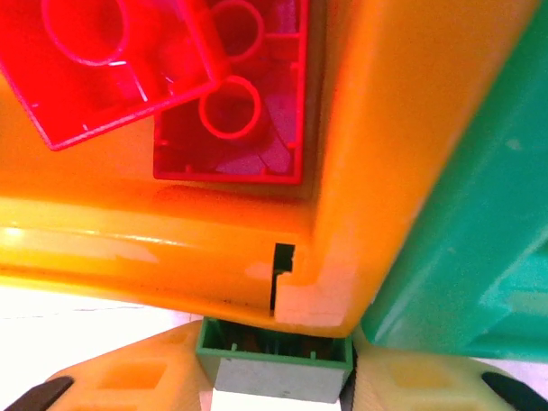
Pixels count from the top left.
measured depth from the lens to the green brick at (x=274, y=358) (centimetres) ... 7.0
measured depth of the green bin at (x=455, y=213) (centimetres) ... 3.9
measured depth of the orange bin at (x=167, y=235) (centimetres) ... 5.6
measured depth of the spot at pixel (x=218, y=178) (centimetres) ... 6.5
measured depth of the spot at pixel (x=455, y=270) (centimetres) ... 4.7
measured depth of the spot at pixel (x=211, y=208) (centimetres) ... 5.8
